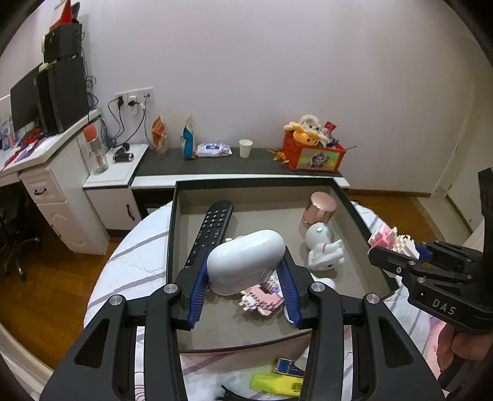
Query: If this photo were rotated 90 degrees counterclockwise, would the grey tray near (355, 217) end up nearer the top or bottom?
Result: Top.
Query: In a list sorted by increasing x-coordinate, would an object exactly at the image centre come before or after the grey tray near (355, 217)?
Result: Before.
